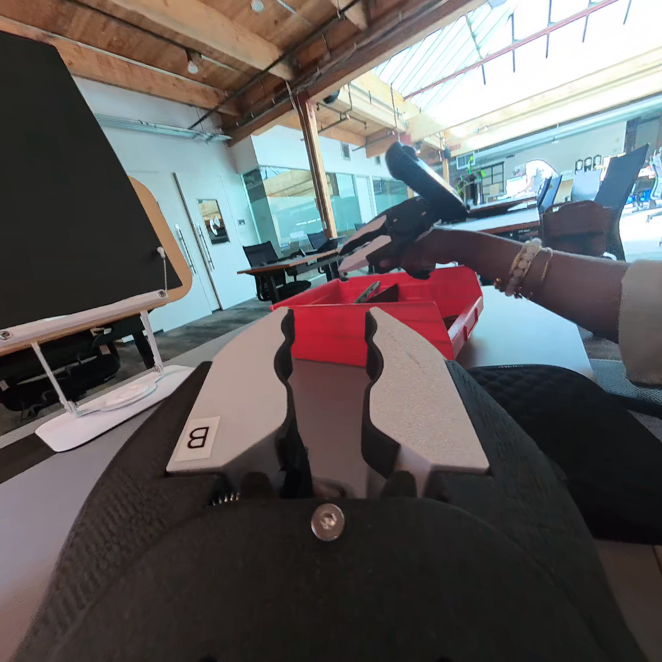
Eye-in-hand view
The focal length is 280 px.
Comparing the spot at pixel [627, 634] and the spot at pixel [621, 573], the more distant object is the spot at pixel [621, 573].
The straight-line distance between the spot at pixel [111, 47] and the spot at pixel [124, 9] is 62cm.
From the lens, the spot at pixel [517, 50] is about 452cm away.
